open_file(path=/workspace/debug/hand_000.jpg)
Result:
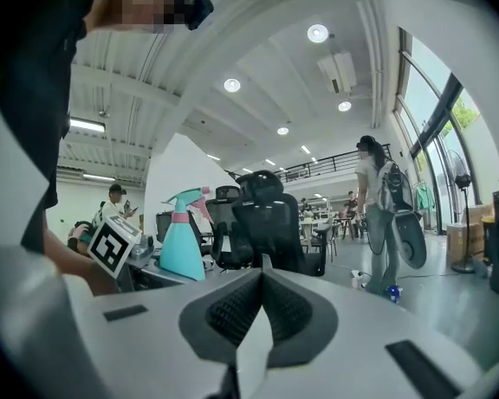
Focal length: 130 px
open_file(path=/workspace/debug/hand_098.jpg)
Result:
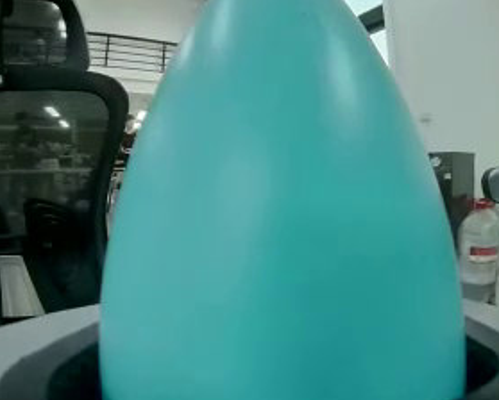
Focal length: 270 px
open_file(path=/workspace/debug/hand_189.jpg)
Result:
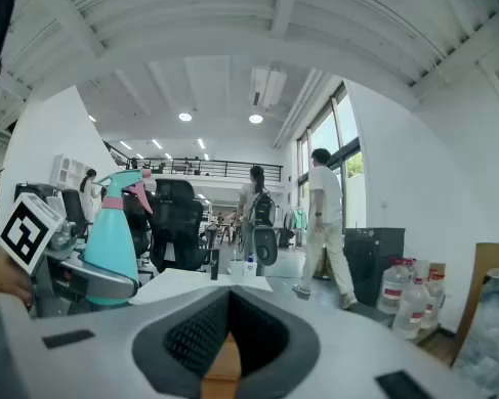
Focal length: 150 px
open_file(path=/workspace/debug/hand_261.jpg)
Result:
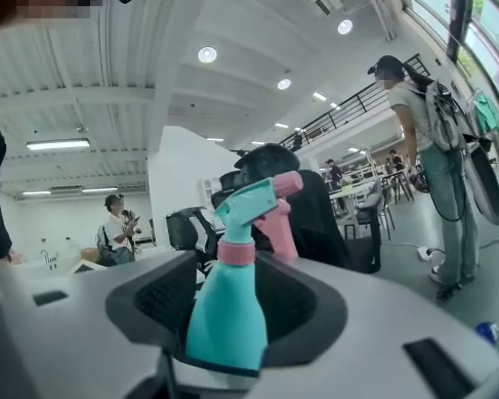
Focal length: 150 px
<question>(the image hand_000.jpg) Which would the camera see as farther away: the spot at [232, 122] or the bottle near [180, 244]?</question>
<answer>The spot at [232, 122].</answer>
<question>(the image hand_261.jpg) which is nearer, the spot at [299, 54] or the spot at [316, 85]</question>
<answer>The spot at [299, 54].</answer>
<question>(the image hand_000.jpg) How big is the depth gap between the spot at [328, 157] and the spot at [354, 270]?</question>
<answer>Approx. 3.23 m.</answer>
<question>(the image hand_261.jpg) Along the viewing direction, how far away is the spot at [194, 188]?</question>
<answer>Approx. 3.38 m.</answer>
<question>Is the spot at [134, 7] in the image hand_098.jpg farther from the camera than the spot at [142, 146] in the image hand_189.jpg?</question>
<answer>No.</answer>
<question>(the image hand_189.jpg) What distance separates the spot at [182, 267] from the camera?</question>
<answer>Approx. 1.19 m.</answer>
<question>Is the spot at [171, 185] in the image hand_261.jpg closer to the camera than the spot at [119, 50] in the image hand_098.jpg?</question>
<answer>Yes.</answer>
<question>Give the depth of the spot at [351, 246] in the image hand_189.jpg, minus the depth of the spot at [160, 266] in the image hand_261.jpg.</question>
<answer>1.82 m.</answer>
